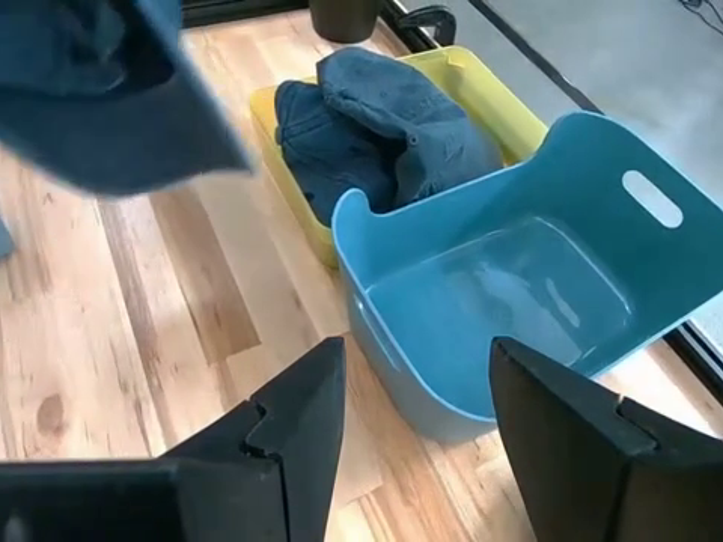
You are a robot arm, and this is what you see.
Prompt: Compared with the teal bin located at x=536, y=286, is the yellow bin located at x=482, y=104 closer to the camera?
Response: no

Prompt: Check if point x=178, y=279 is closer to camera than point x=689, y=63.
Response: yes

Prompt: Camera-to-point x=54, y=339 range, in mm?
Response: about 385 millimeters

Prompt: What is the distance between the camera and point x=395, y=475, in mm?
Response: about 347 millimeters

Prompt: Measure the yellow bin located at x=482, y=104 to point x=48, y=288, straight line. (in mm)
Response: about 455 millimeters

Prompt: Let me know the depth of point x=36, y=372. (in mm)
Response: about 370 millimeters

